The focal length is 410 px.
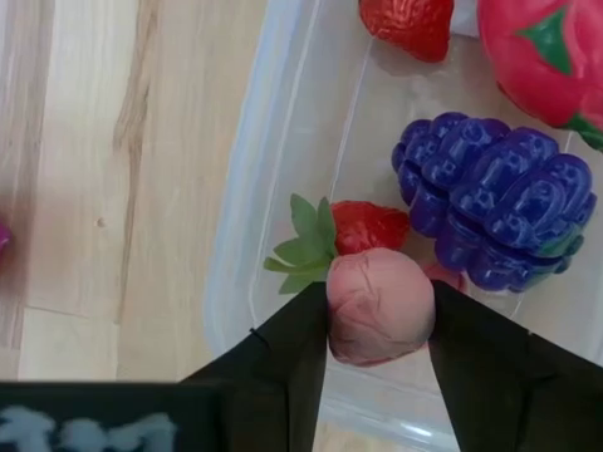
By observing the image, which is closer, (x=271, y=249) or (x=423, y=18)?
(x=423, y=18)

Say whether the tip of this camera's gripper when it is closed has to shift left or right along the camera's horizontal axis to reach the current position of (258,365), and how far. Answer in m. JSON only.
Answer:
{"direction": "left", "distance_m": 0.026}

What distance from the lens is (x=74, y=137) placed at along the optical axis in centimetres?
18.1

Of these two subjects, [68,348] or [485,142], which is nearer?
[485,142]

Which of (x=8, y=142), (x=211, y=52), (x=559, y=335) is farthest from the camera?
(x=8, y=142)

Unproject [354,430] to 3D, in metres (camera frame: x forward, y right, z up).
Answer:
(0.161, 0.022, -0.082)

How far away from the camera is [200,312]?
0.173 meters

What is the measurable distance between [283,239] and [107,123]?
0.090 meters

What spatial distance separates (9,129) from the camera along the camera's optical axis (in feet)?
0.615

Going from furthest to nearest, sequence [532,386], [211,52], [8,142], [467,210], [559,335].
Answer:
[8,142]
[211,52]
[559,335]
[467,210]
[532,386]

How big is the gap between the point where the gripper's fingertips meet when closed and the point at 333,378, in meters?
0.069

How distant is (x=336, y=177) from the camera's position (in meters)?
0.159

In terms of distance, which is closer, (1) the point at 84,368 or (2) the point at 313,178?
(2) the point at 313,178

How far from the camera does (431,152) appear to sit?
122 mm

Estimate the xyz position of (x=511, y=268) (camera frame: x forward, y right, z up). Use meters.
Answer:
(0.110, 0.060, -0.012)

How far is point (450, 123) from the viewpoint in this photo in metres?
0.122

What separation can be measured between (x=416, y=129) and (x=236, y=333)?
107mm

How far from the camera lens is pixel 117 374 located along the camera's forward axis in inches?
7.16

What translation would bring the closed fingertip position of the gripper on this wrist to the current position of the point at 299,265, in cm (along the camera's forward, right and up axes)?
(2.7, -2.0, 0.6)

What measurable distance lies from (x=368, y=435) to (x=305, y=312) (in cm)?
10.4

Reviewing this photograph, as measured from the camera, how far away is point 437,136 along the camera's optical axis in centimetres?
12.5

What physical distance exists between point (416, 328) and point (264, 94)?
0.371 ft

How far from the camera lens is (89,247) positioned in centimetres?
18.2

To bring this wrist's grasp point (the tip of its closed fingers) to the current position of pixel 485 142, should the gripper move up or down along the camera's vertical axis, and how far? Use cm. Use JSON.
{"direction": "up", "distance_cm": 4.3}

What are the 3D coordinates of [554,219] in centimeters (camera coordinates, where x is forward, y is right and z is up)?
(10.4, 6.8, 0.2)

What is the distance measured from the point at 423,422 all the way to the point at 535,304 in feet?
0.207
